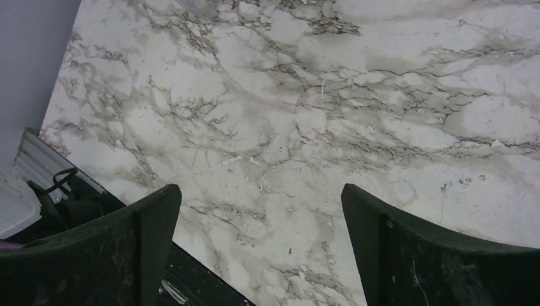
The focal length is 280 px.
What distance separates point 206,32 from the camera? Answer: I'd estimate 42.2 cm.
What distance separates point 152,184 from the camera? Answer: I'd estimate 45.5 cm.
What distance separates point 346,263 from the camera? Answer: I'd estimate 33.2 cm.
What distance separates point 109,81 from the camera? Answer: I'd estimate 50.4 cm.
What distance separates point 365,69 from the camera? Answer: I'd estimate 33.0 cm.
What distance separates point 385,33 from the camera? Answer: I'd estimate 32.3 cm.
